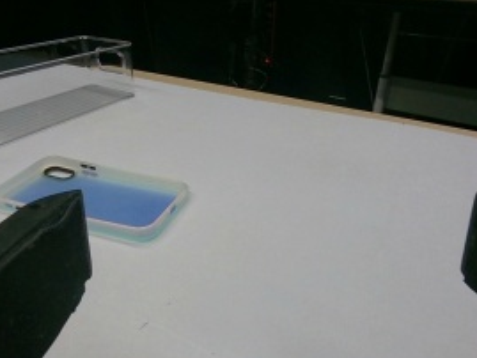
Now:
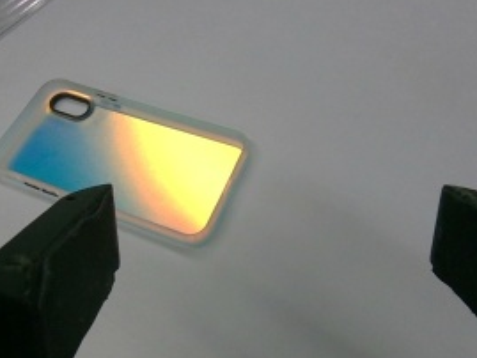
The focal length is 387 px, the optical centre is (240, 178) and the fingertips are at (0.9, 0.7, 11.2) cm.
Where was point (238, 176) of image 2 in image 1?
[178, 204]
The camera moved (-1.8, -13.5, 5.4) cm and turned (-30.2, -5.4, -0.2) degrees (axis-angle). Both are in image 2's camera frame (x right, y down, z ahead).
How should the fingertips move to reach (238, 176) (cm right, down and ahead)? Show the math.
Same point in image 1: (178, 204)
Lens distortion: small
Without the rotation = (178, 204) rotated by (30.2, 5.4, 0.2) degrees = (211, -13)
Disparity in y = -13 - 176 = -189 px
Pixels from centre = -13 - 178 = -191 px
Depth = (focal length × move down - pixels from centre × move ahead) / disparity = (387 × (-13.5) - (-191) × 5.4) / (-189) = (-5224.5 - (-1031.4)) / (-189) = -4193.1 / (-189) = 22.2 cm
Right of the camera = (x - centre x) × depth / focal length = (238 - 240) × 22.2 / 387 = -0.1 cm
Down from the camera = (y - centre y) × depth / focal length = (176 - 178) × 22.2 / 387 = -0.1 cm
From the fingertips = (right, down, depth) - fingertips = (-0.1, -0.1, 22.2) - (0.9, 0.7, 11.2) = (-1.0, -0.8, 11.0) cm
Would closing now pinch that exact spot? no
